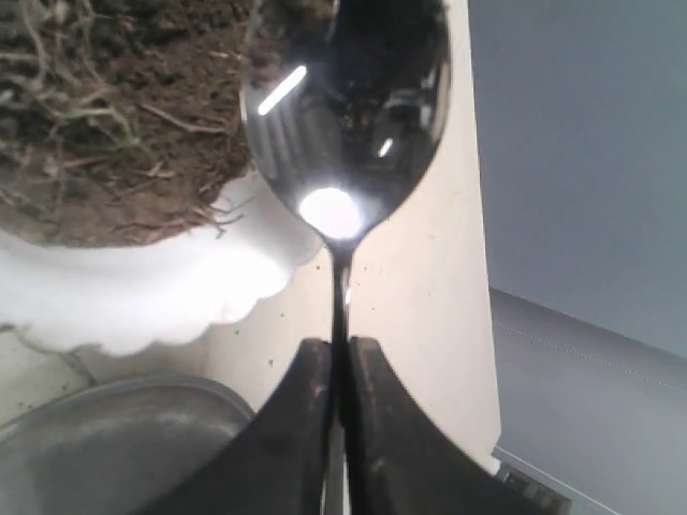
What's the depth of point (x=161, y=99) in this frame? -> About 12.7 cm from the camera.
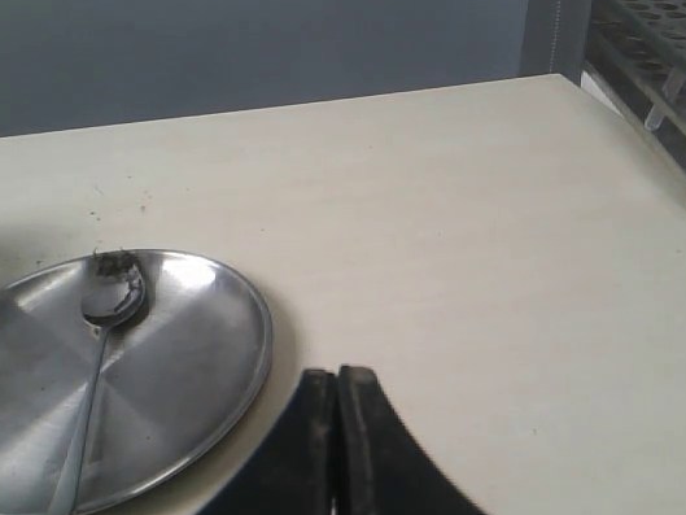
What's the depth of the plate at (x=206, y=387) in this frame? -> About 35.4 cm from the camera.
